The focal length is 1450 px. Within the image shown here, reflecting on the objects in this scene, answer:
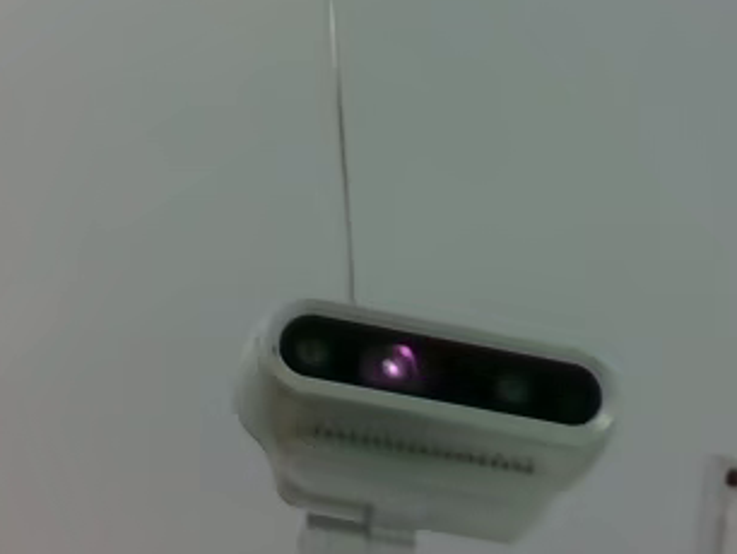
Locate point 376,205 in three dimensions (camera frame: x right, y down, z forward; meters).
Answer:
(0.005, -0.043, 0.888)

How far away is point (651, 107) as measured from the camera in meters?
0.921

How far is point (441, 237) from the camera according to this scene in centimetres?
88.8

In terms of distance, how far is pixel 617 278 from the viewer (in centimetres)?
89.5

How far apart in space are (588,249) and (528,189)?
5.3 cm

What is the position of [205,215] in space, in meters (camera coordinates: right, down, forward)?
(-0.097, -0.037, 0.876)

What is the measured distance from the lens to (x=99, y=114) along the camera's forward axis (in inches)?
34.78

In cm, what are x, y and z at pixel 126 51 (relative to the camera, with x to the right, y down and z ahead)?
(-14.7, -13.7, 89.3)

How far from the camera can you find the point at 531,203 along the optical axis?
900mm

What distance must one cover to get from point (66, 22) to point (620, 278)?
372 mm

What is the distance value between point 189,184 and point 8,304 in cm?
12.4

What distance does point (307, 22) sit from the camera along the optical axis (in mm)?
909

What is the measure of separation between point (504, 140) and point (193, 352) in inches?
9.14

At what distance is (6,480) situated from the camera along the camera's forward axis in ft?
2.716

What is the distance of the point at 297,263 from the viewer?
0.875m

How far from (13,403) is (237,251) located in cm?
15.2

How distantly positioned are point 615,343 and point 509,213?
4.05 inches

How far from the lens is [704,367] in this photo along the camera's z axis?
888 mm
